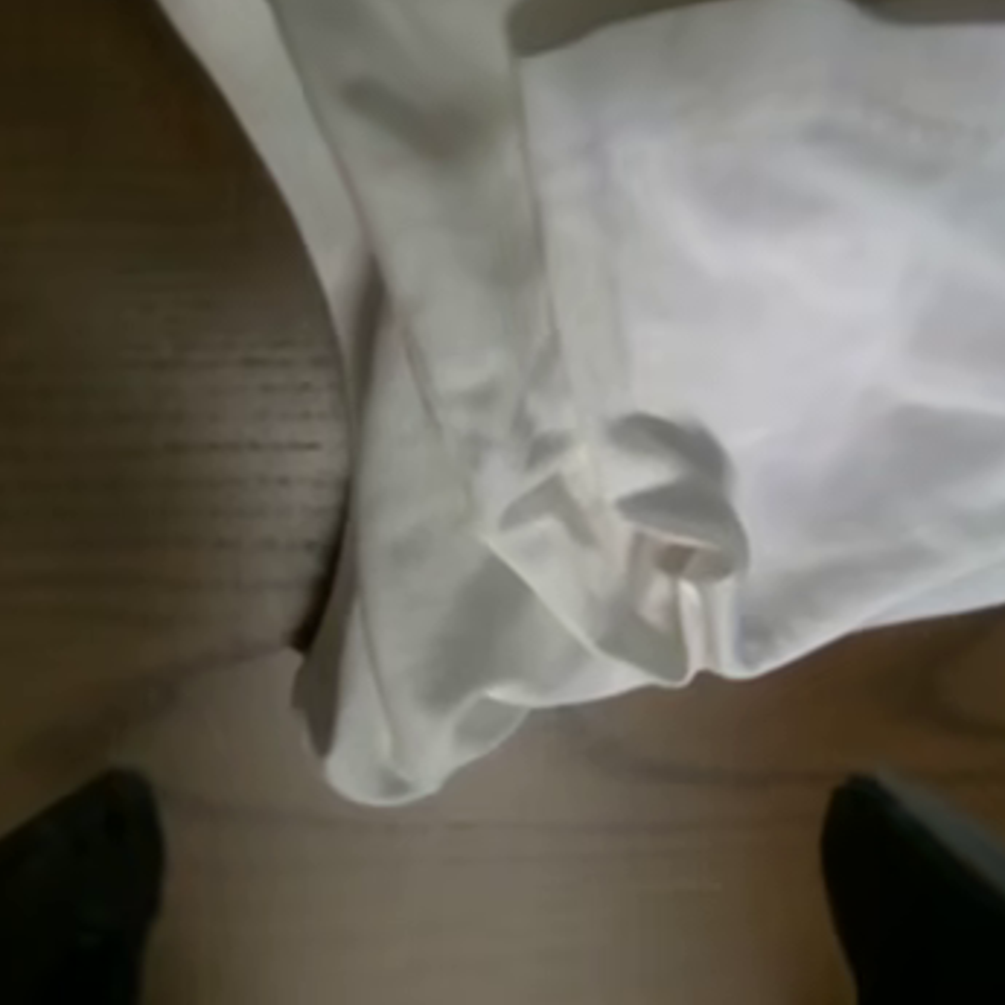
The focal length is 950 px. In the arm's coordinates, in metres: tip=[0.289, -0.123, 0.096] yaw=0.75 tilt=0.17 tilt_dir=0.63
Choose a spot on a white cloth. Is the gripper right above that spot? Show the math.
White cloth: pixel (887, 324)
Going straight down, the gripper lands at: (403, 422)
Error right in the image: about 0.079 m
Error up in the image: about 0.025 m
Image right, in the arm's axes = (cos(yaw), sin(yaw)) = (cos(0.75), sin(0.75)) = (0.732, 0.682)
Image up, in the arm's axes = (-sin(yaw), cos(yaw)) = (-0.682, 0.732)
Move = error right * image right + error up * image up = 0.079 * (0.732, 0.682) + 0.025 * (-0.682, 0.732) = (0.041, 0.072) m
New position = tip + move = (0.289, -0.123) + (0.041, 0.072) = (0.330, -0.051) m
Length of the move = sqrt(0.041^2 + 0.072^2) = 0.083 m
Lined up (within 0.02 m)? 0.083 >= 0.02, so no
